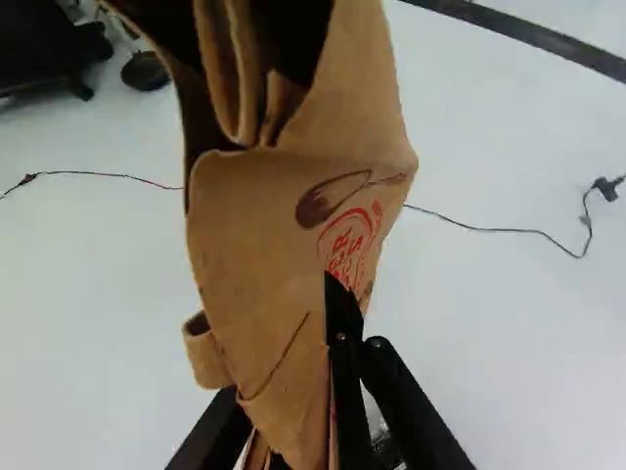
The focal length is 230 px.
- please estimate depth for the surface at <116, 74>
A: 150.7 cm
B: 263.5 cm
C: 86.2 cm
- A: 150.7 cm
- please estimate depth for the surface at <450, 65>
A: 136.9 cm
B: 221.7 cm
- A: 136.9 cm
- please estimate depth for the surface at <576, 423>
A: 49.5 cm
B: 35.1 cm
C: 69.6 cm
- C: 69.6 cm
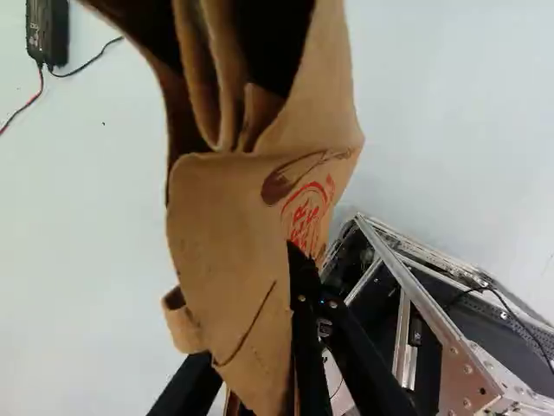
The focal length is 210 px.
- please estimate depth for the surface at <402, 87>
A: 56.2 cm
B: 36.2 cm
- A: 56.2 cm
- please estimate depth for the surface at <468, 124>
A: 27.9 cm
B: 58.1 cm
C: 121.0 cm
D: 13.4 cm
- B: 58.1 cm
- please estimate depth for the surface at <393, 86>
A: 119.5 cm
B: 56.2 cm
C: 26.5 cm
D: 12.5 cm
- B: 56.2 cm
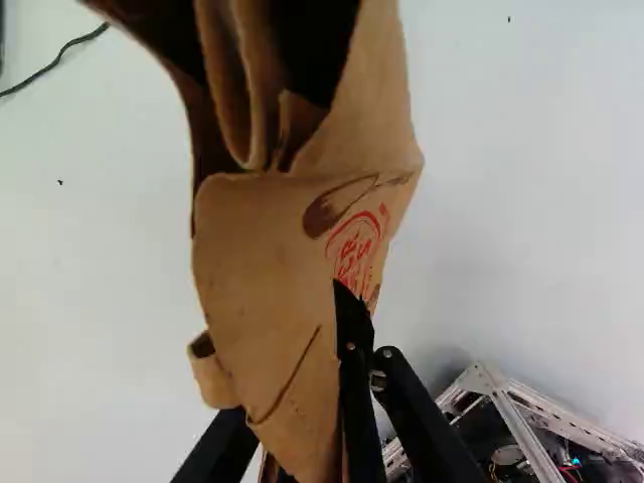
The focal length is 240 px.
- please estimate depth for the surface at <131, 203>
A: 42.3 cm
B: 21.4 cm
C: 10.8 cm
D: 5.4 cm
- A: 42.3 cm
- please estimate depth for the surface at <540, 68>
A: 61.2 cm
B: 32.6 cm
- B: 32.6 cm
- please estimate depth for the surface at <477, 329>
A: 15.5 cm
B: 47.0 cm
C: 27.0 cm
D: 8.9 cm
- B: 47.0 cm
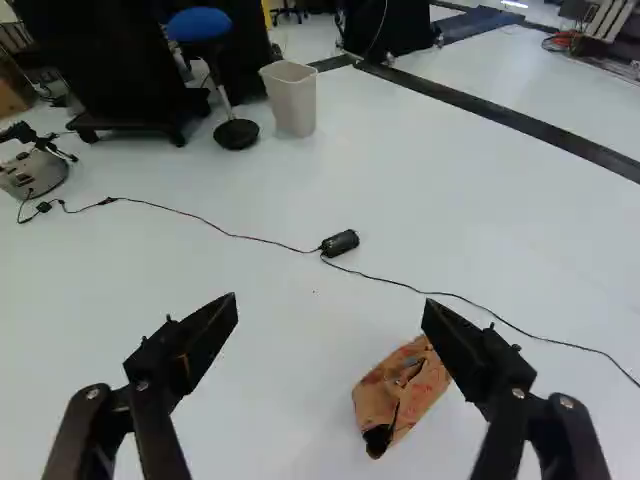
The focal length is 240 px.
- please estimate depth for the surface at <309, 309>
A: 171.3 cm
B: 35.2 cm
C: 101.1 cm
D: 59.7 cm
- C: 101.1 cm
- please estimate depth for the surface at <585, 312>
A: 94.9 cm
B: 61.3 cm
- A: 94.9 cm
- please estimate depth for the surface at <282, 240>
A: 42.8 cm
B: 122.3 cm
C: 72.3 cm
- B: 122.3 cm
